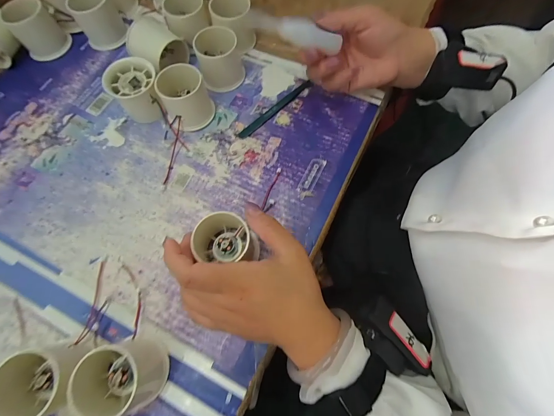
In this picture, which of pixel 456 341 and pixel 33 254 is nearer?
pixel 456 341

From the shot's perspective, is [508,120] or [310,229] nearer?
[508,120]

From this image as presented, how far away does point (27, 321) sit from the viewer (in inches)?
10.74

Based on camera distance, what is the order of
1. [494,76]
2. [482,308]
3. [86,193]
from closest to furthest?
[482,308]
[494,76]
[86,193]

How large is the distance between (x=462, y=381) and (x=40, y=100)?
519 mm

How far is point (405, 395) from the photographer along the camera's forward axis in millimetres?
225

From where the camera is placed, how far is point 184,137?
340 mm

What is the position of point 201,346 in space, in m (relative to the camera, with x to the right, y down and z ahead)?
(-0.070, 0.127, 0.260)

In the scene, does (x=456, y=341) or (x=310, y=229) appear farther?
(x=310, y=229)

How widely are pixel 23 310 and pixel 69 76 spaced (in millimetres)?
287

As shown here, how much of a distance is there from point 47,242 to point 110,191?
0.261 feet

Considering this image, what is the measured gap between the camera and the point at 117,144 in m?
0.34

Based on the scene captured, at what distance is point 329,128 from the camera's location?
0.34 m

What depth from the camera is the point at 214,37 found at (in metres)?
0.34

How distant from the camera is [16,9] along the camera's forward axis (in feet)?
1.16

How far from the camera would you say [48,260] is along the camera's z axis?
0.29 metres

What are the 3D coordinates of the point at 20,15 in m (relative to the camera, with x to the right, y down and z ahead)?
(-0.321, -0.242, 0.355)

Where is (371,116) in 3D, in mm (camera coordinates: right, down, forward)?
(113, -110, 340)

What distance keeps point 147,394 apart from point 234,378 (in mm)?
74

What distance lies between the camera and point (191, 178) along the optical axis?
321 millimetres

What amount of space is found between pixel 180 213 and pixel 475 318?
0.28 m

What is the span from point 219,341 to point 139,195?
0.18 metres

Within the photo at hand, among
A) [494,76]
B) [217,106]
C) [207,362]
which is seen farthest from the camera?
[217,106]
